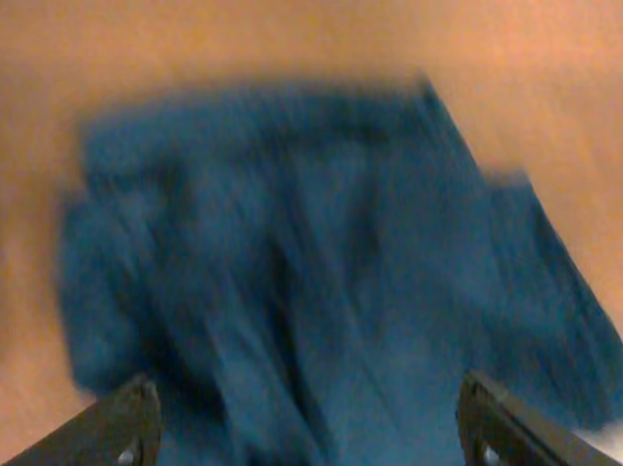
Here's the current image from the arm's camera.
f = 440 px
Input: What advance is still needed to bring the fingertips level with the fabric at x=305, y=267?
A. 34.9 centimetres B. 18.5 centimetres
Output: B
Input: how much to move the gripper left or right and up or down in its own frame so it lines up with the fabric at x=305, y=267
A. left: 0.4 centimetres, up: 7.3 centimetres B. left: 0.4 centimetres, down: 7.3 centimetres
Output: B
